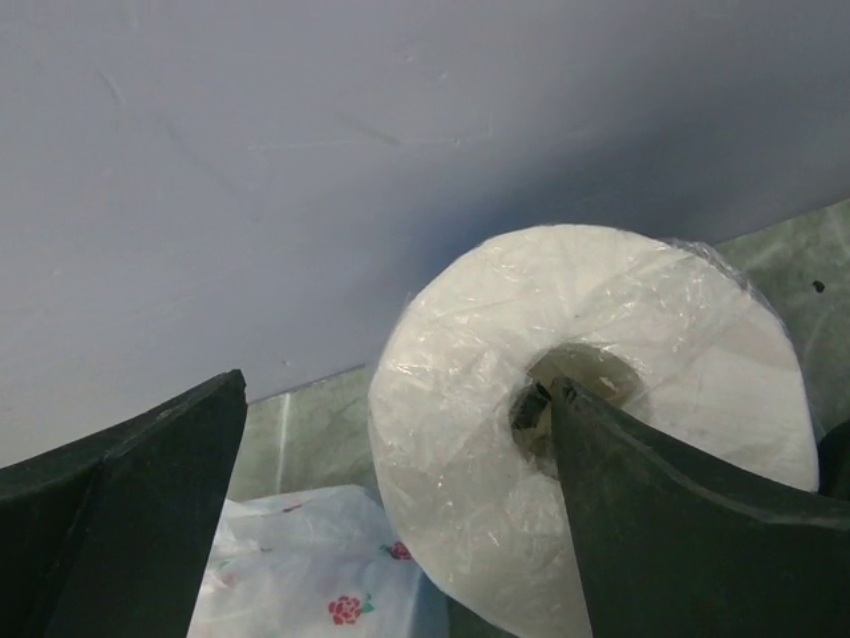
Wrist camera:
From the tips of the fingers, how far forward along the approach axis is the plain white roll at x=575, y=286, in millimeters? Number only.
22
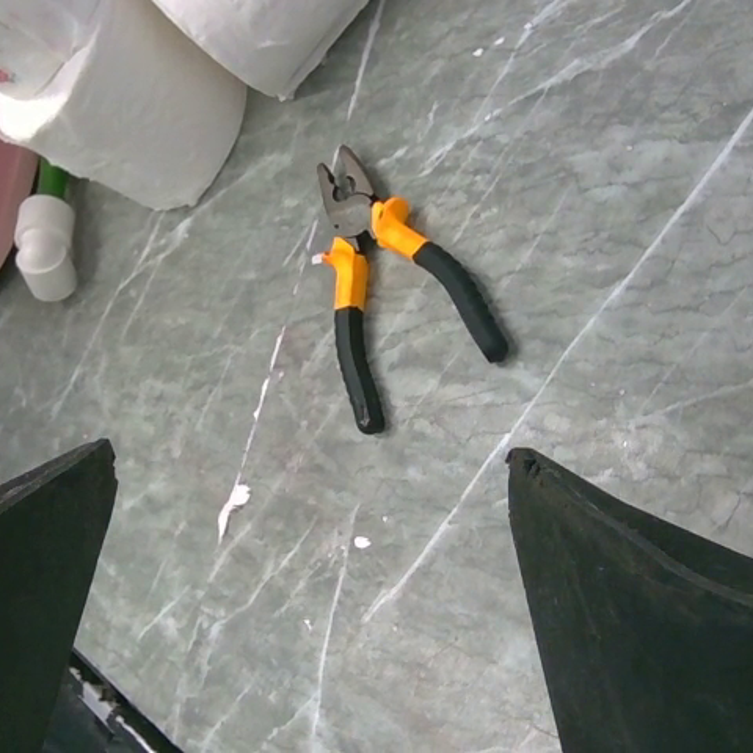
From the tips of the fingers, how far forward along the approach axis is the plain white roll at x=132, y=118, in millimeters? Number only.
256
